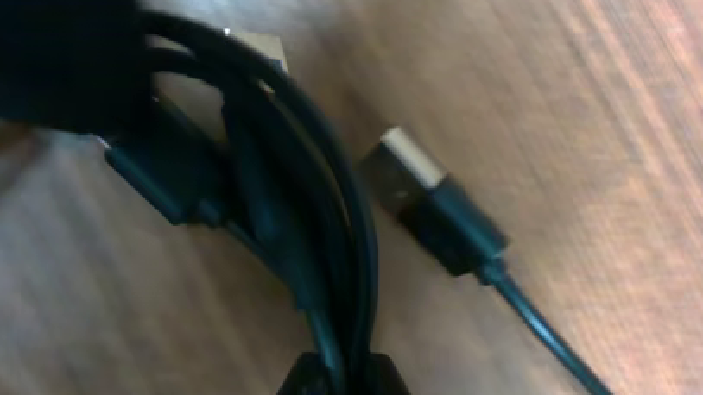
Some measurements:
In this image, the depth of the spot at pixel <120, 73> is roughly eight centimetres.
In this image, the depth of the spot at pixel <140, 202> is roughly ten centimetres.
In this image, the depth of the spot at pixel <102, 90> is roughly eight centimetres.
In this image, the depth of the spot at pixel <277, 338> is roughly ten centimetres.
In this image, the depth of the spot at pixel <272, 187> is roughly ten centimetres.
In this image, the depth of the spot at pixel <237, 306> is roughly ten centimetres.
